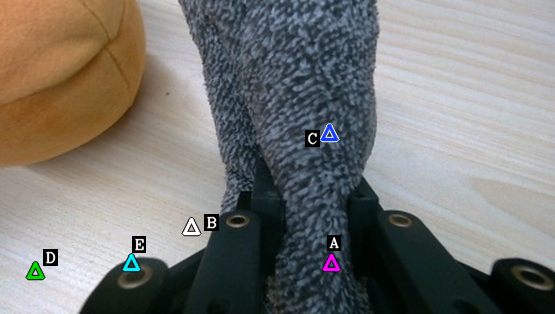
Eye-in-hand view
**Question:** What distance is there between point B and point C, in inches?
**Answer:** 3.9 inches.

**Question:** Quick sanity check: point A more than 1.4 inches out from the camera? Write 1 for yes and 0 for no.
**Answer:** 1

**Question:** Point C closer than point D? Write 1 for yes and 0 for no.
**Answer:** 1

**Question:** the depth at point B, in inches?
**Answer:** 5.6 inches.

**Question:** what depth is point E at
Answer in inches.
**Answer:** 2.4 inches.

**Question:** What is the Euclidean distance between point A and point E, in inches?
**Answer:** 1.8 inches.

